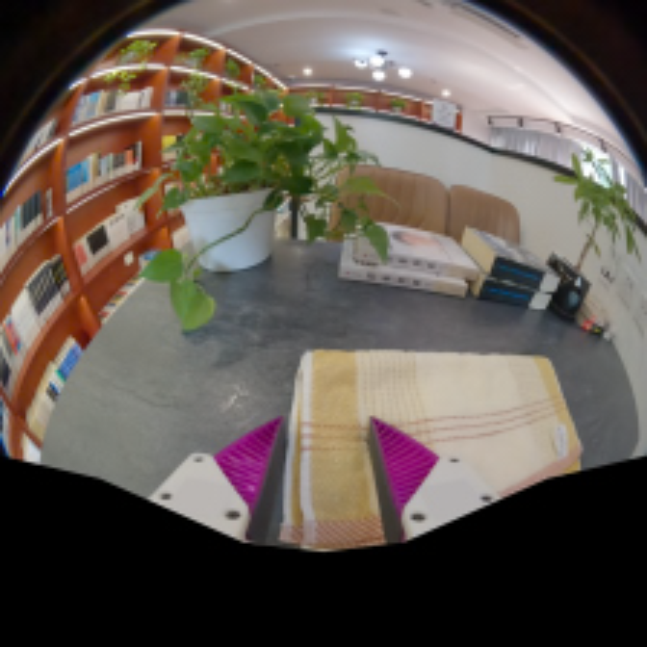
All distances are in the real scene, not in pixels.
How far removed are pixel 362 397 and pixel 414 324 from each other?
146 millimetres

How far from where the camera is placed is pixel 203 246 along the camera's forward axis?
35.7 centimetres

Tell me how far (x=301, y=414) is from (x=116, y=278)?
70.80 inches

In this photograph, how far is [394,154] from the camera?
3.715 ft

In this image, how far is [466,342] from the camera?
11.58 inches

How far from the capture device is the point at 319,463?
0.167 metres

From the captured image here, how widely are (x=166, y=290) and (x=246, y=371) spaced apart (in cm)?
22.8

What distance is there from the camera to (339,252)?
46.4cm

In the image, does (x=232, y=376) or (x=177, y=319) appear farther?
(x=177, y=319)

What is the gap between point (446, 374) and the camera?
0.759ft

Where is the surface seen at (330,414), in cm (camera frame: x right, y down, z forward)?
(0.5, 7.5, 19.9)

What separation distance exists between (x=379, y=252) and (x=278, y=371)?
20.7cm

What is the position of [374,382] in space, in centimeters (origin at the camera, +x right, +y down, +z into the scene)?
(4.5, 5.5, 22.3)

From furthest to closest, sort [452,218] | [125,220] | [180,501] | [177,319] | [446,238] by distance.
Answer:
[125,220] → [452,218] → [446,238] → [177,319] → [180,501]

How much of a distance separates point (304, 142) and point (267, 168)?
0.213 feet

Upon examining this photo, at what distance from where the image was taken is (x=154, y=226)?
1.345 m

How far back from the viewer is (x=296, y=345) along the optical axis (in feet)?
0.904

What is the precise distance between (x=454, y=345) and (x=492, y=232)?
0.890 meters

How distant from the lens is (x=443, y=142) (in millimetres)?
1032

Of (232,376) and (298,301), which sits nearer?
(232,376)

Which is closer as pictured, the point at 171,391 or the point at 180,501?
the point at 180,501

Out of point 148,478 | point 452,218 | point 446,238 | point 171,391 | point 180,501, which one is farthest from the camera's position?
point 452,218

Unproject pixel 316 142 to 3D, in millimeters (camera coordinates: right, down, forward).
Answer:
(-11, -253, 290)
